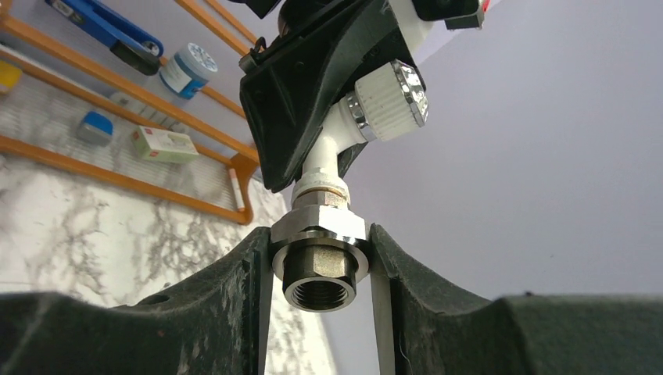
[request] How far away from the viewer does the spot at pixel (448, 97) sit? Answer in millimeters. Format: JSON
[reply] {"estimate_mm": 820}
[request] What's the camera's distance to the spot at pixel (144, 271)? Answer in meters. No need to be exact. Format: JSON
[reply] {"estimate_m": 0.50}
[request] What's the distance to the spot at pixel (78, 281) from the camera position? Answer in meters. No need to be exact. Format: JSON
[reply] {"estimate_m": 0.42}
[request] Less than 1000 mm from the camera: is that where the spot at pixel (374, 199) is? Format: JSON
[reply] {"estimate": true}
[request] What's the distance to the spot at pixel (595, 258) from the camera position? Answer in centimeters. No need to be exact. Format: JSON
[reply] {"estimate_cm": 56}
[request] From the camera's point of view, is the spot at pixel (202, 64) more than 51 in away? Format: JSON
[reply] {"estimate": false}
